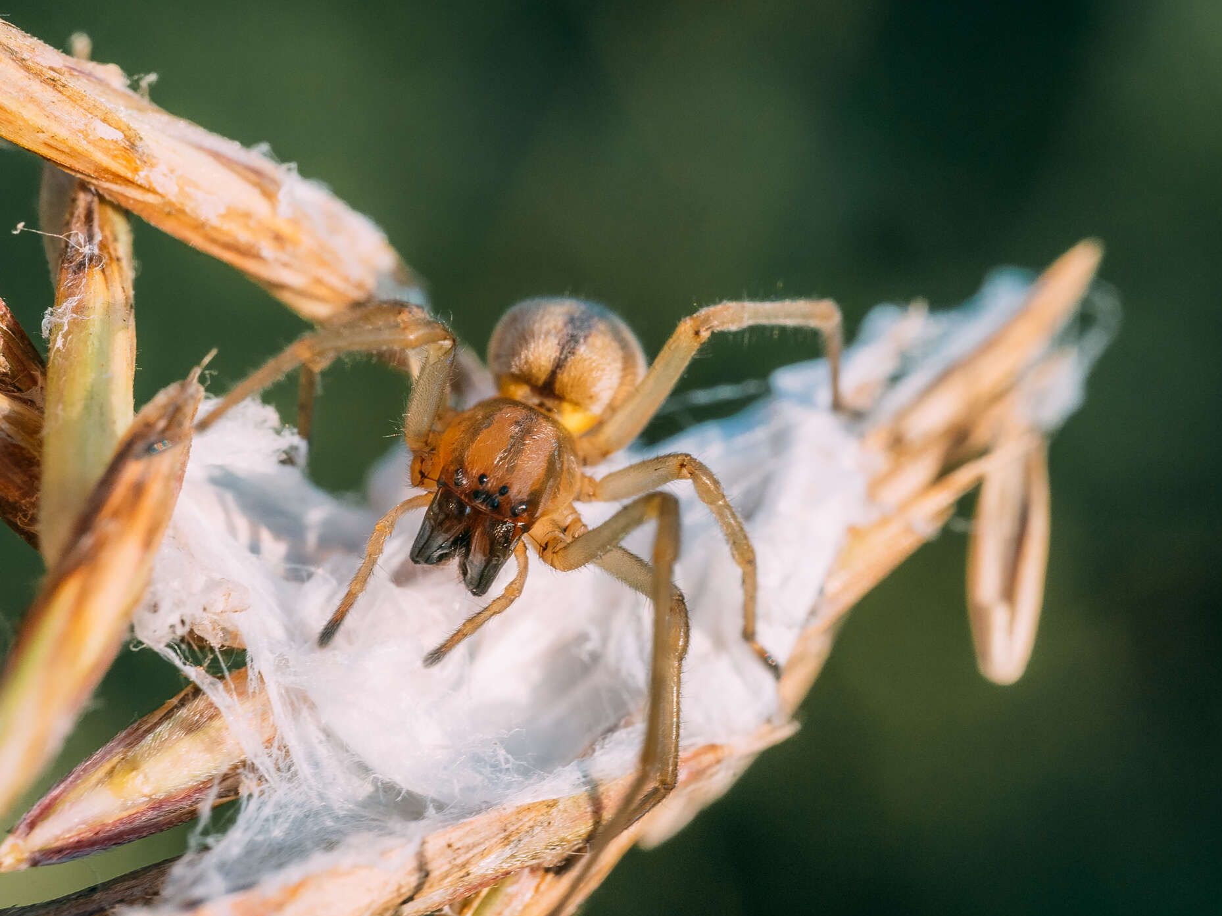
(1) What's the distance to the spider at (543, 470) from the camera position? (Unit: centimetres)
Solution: Somewhere near 2.9 centimetres.
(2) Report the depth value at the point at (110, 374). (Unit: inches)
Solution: I'd say 0.7 inches.
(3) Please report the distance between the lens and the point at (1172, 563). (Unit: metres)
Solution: Roughly 0.037 metres.
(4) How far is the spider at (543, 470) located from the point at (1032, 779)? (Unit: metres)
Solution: About 0.017 metres, straight-line.
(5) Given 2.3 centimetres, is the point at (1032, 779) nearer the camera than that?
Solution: no
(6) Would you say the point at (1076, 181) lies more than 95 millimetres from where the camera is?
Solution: no
